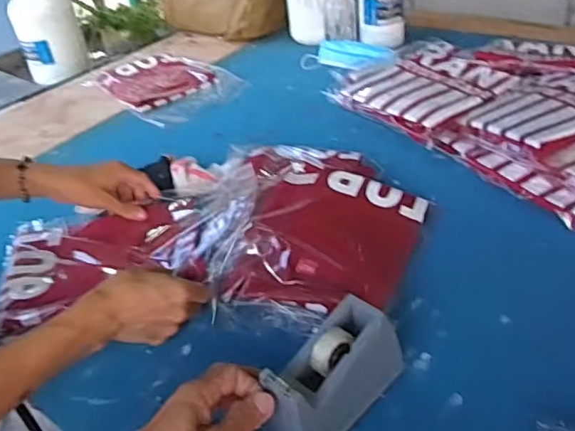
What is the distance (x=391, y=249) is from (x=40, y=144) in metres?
0.719

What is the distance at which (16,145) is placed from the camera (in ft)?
3.462

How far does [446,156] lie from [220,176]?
337 mm

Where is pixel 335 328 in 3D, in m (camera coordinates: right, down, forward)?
(0.042, 0.098, 0.484)

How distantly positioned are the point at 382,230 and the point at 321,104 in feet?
1.361

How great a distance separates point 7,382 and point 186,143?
595 millimetres

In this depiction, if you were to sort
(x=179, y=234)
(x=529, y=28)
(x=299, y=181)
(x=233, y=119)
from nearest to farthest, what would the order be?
(x=179, y=234), (x=299, y=181), (x=233, y=119), (x=529, y=28)

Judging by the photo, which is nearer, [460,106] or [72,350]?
[72,350]

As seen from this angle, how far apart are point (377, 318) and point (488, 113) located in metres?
0.489

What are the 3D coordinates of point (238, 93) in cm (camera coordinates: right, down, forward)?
(-9.7, -24.2, 111.6)

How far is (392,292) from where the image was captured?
62.3 centimetres

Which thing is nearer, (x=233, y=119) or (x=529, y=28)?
(x=233, y=119)

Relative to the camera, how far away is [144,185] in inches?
30.99

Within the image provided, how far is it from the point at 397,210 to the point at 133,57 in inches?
34.13

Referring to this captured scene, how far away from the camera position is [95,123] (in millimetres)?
1099

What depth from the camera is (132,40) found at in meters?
1.534

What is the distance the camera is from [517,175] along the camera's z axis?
74.3 cm

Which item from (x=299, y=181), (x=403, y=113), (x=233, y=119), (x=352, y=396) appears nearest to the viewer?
(x=352, y=396)

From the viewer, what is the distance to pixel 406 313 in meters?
0.611

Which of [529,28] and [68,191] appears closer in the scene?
[68,191]

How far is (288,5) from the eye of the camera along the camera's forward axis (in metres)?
1.303

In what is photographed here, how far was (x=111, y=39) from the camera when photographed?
5.066 ft

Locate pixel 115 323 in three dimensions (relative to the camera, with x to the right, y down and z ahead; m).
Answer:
(-0.165, 0.104, 0.536)
